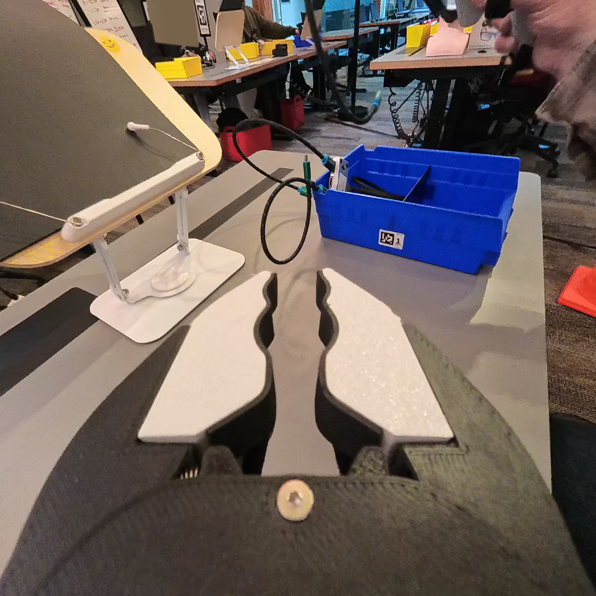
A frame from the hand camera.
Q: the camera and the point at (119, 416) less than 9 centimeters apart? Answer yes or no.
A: Yes
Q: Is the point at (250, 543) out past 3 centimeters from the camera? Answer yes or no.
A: Yes
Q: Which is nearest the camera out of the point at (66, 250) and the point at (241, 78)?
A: The point at (66, 250)
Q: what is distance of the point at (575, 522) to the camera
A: 26.6 centimeters
